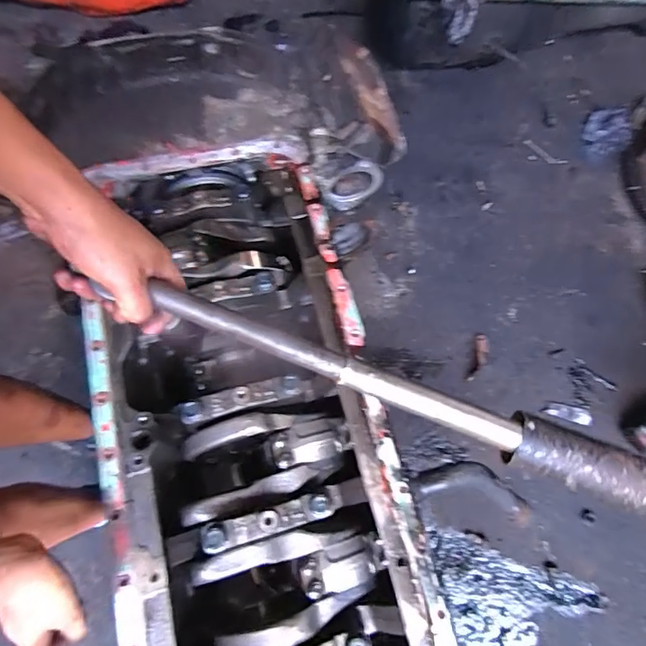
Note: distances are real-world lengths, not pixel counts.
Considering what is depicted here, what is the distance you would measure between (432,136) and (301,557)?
1.29 metres

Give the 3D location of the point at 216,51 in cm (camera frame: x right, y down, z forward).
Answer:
(-14.9, -38.6, 65.8)

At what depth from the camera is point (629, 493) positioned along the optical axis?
35.6 centimetres

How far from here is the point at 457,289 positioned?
1.26 m

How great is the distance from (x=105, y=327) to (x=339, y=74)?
1.684ft

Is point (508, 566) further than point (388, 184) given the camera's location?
No

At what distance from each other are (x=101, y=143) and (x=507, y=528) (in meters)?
1.11

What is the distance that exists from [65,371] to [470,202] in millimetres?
1204

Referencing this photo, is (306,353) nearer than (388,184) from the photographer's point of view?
Yes

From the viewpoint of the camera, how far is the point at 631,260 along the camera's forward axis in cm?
126.1

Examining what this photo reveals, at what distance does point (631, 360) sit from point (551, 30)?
41.47 inches

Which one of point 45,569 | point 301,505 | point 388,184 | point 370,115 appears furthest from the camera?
point 388,184

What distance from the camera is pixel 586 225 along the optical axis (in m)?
1.29

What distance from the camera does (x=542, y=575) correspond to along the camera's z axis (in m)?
1.03

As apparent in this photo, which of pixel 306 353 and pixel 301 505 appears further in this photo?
pixel 301 505

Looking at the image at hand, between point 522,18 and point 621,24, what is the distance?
408 mm

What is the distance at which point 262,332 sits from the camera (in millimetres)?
380

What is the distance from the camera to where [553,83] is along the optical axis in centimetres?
147.9

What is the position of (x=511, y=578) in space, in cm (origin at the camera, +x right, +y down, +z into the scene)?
(42.0, 56.4, 102.6)

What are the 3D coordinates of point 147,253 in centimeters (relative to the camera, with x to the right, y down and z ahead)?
(-13.4, -5.5, 37.0)

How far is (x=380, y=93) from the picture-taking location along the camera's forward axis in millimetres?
723

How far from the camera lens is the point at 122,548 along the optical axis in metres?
0.57

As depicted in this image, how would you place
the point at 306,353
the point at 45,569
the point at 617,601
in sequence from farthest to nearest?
the point at 617,601
the point at 45,569
the point at 306,353
